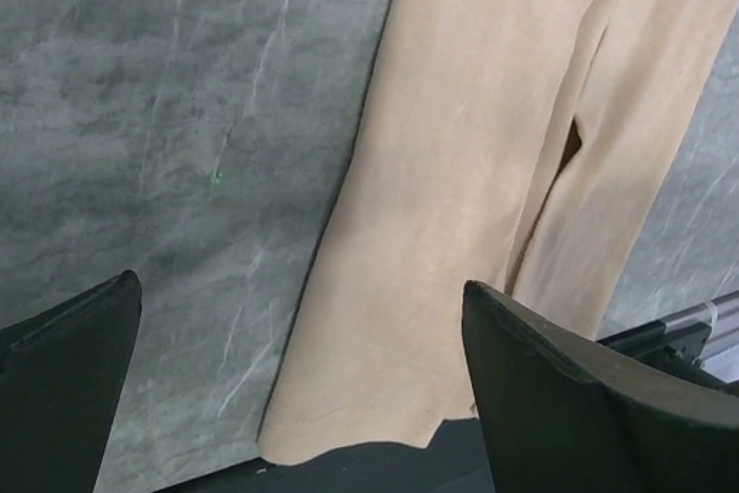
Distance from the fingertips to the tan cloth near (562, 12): 17.7 centimeters.
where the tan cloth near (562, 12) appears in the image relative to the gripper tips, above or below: Above.
